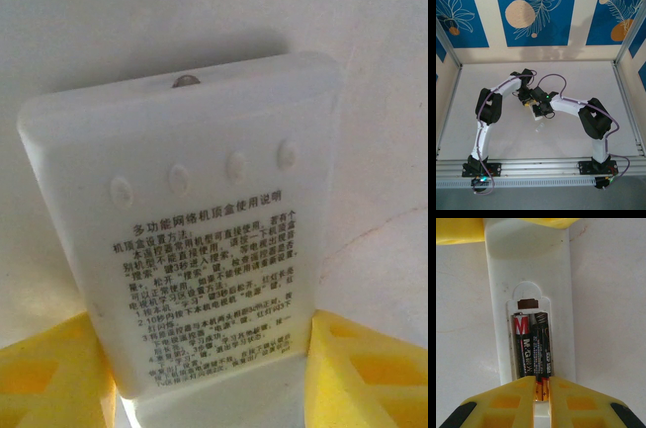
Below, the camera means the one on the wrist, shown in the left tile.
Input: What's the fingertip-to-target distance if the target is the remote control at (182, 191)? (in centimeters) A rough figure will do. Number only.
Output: 5
